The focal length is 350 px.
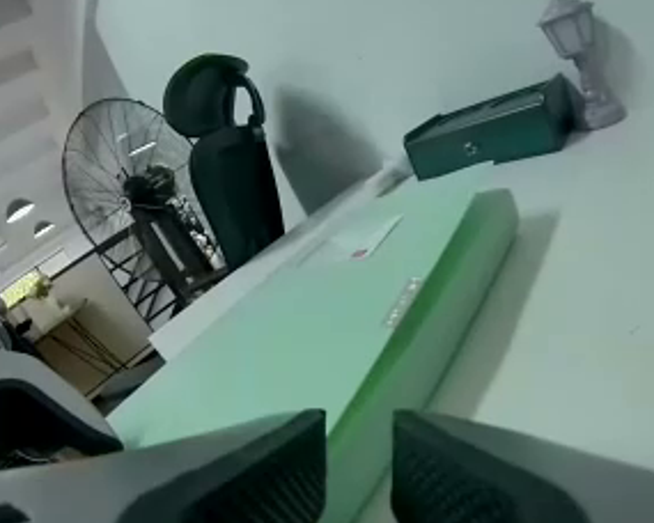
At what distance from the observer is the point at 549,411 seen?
13.2 centimetres

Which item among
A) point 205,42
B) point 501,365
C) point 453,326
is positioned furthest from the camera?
point 205,42

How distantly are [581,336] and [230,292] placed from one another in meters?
0.482

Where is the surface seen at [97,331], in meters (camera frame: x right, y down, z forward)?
(-1.712, 0.538, 2.366)

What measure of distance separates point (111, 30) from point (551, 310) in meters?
2.139

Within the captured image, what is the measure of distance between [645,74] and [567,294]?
40.6cm

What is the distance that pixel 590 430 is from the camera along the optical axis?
11.3cm

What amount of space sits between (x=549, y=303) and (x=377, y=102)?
0.603 metres

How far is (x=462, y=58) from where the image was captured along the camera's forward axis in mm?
492

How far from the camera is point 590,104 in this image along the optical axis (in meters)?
0.357

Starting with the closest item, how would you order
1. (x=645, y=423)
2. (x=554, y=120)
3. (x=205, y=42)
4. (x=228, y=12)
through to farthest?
(x=645, y=423)
(x=554, y=120)
(x=228, y=12)
(x=205, y=42)

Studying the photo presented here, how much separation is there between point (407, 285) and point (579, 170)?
0.903ft

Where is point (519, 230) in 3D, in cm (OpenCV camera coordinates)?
(16.5, -2.5, 26.7)

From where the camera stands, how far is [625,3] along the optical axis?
0.277 metres

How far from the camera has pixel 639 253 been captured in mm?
169

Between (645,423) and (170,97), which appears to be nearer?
(645,423)

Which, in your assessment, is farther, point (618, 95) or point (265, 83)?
point (265, 83)

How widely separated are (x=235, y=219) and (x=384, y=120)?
36.9cm

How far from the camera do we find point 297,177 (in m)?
1.032

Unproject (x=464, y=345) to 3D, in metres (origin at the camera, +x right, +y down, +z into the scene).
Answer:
(0.083, 0.052, 0.198)

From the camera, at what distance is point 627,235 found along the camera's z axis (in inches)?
7.37

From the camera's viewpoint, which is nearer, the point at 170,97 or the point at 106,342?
the point at 170,97

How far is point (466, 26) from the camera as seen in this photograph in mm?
452
